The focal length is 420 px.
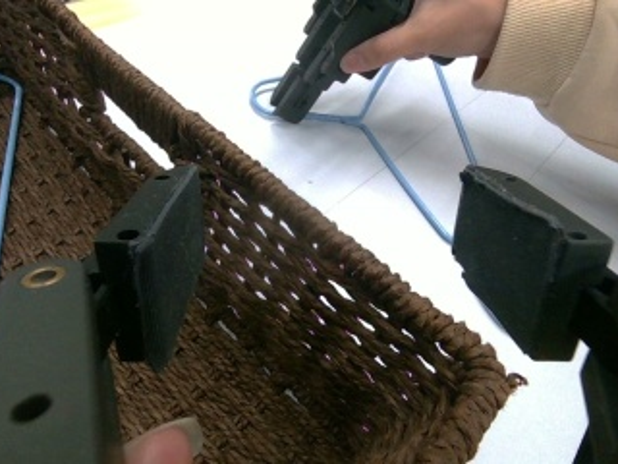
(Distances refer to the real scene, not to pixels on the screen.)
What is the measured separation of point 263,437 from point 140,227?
6.21 inches

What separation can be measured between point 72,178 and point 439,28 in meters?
0.269

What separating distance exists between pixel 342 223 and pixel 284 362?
0.397ft

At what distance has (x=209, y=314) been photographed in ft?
0.775

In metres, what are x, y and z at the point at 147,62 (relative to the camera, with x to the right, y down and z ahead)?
(-0.147, -0.154, 0.379)

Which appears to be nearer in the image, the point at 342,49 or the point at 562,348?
the point at 562,348

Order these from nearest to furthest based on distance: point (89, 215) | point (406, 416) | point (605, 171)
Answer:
1. point (406, 416)
2. point (89, 215)
3. point (605, 171)

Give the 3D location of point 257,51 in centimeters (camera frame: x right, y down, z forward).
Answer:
(-5.2, -18.2, 42.1)

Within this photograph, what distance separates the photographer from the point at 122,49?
0.386 metres

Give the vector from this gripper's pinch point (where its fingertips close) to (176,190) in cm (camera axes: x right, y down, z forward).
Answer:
(-3.4, -0.5, -1.2)

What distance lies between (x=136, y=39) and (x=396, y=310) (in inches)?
15.37

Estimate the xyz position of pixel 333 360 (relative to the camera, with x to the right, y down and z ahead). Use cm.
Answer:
(1.0, 5.2, 17.0)

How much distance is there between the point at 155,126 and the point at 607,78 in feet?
0.967

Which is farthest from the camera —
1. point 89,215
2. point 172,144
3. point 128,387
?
point 89,215

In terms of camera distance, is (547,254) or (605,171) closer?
(547,254)

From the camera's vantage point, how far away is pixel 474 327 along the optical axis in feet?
0.864

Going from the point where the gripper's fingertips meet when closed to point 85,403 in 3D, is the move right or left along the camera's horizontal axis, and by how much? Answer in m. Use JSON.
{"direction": "left", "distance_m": 0.031}

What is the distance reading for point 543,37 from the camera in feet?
0.929

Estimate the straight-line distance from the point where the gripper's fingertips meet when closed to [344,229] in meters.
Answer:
0.190

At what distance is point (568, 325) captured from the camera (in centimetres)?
8.4

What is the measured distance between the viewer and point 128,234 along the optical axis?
80 mm

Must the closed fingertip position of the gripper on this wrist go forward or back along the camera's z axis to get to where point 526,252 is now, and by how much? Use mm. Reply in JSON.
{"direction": "back", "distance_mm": 21}

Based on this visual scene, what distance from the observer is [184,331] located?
22.8 cm

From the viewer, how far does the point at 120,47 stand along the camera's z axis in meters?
0.387

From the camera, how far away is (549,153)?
0.394m

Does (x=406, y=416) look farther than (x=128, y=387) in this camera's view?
No

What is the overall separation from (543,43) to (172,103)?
0.830ft
